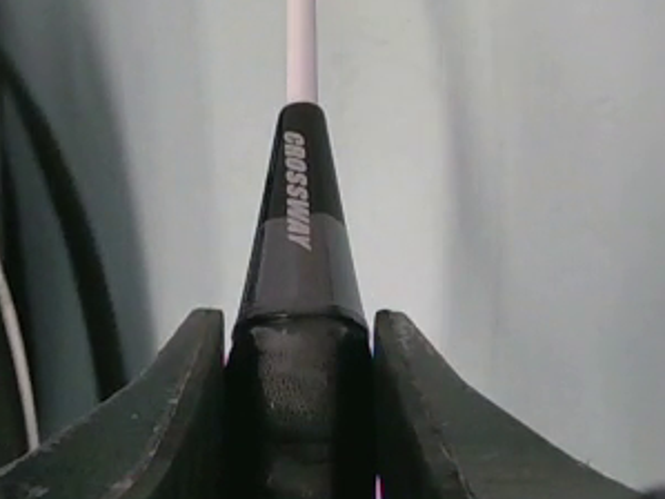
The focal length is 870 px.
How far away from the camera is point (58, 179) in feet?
1.529

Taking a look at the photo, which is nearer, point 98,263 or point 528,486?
point 528,486

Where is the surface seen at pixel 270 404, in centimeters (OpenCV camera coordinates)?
(-0.9, 2.1, 12.3)

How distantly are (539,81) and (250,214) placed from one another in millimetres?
140

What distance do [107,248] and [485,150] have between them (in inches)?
8.17

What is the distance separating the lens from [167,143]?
42.3 cm

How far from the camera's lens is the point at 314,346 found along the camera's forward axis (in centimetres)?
12.7

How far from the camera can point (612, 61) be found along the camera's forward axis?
30.6 centimetres

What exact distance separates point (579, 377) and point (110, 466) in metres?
0.245

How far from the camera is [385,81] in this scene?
0.357m

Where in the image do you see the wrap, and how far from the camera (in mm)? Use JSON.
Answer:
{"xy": [301, 433], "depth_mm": 121}

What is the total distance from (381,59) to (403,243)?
0.254 feet

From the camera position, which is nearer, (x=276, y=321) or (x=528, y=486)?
(x=528, y=486)

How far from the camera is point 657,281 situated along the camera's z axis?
0.291m

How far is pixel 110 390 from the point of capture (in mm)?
429

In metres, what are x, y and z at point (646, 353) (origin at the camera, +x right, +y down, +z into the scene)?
(0.103, 0.033, 0.292)

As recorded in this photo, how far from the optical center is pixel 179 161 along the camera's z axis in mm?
418

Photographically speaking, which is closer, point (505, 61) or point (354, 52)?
point (505, 61)
